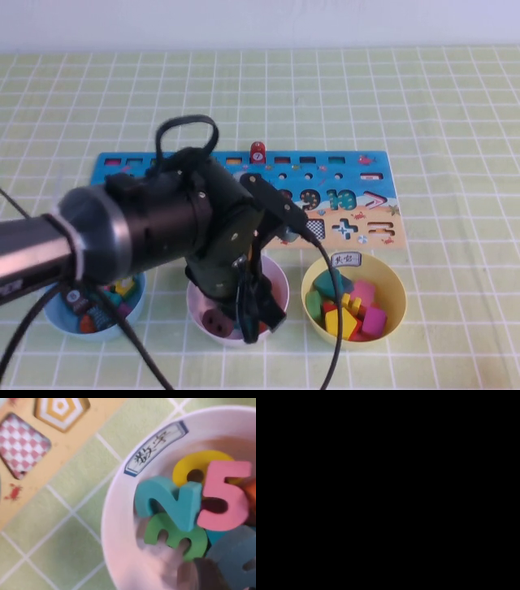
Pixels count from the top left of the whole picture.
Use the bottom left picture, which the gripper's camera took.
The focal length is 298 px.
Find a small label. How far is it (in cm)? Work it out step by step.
Position in the image: (156, 447)
Edge pixels: (124, 472), (183, 423)
Size in pixels = √((183 - 124)² + (472 - 423)²) = 77 px
Physical size ≈ 3.9 cm
Distance from the camera = focal length · physical size / size in pixels = 298 · 3.9 / 77 = 15.1 cm
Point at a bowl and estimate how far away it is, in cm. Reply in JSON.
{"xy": [114, 526], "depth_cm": 17.0}
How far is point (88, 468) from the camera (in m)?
0.20
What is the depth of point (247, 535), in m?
0.12
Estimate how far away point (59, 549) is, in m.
0.21
